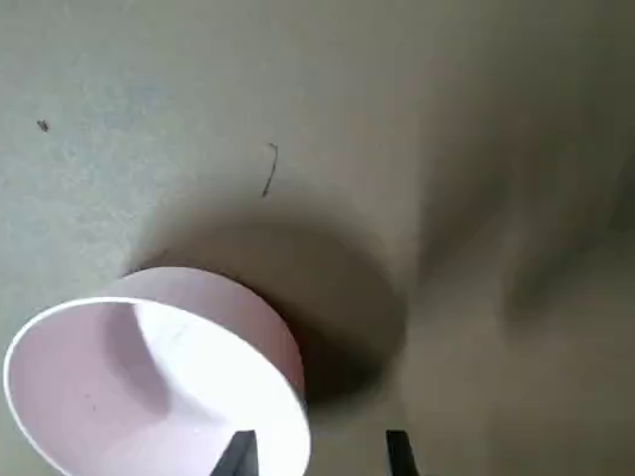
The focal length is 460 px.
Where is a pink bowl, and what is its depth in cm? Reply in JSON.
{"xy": [134, 382], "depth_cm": 22.7}
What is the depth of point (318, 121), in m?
0.158
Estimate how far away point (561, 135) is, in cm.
15.2
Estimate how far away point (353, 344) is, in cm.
20.5
